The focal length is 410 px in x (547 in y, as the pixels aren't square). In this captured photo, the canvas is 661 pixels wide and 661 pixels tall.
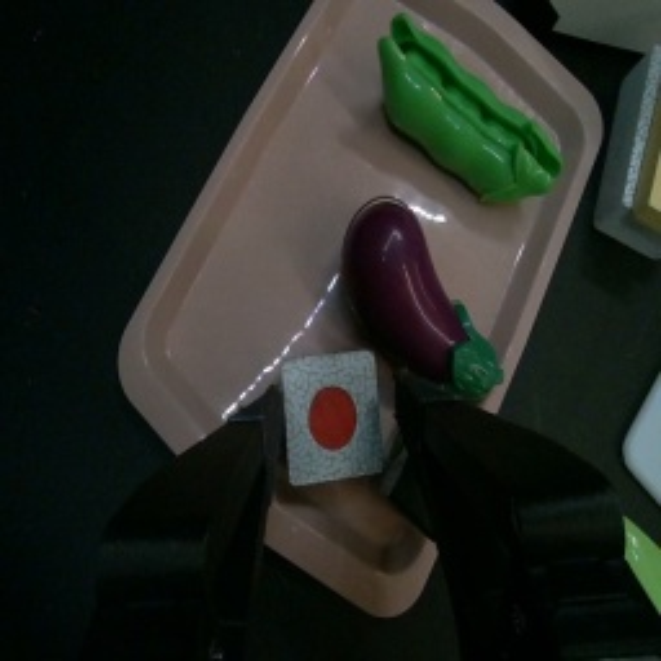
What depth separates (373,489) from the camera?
16.9cm

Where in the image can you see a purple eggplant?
[414,280]

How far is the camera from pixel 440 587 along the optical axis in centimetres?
17.1

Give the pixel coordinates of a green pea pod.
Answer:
(468, 109)

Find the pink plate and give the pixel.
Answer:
(228,290)
